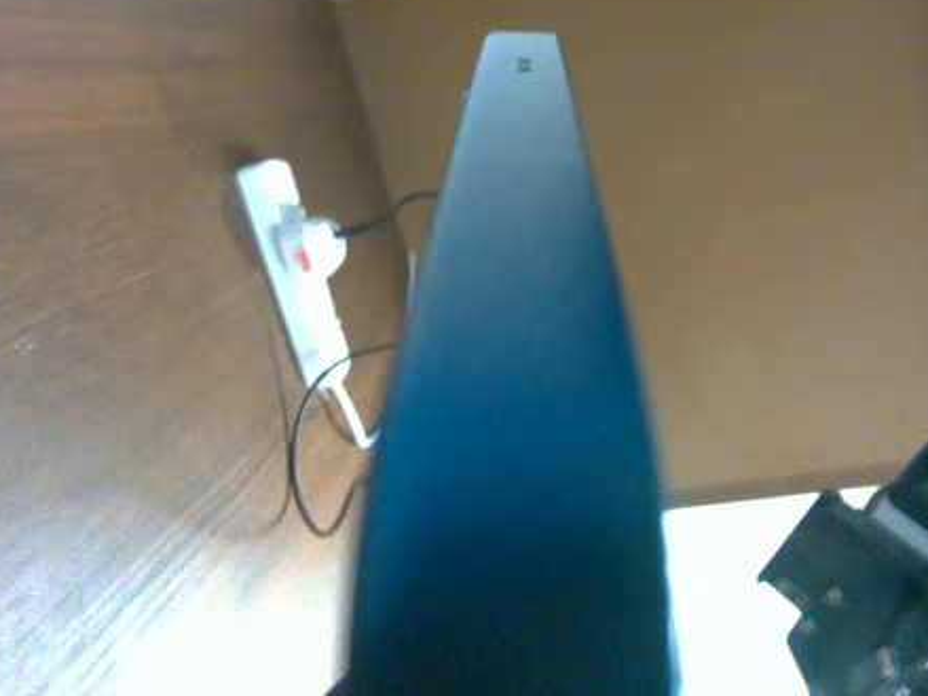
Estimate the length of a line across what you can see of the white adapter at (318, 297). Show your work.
Physical span ≈ 30.0 cm
Edge pixels: (273, 159), (366, 445)
Span in the image = √((366 − 273)² + (445 − 159)²) = 301 px
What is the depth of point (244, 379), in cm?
53.0
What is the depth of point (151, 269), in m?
0.450
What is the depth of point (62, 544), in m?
0.342
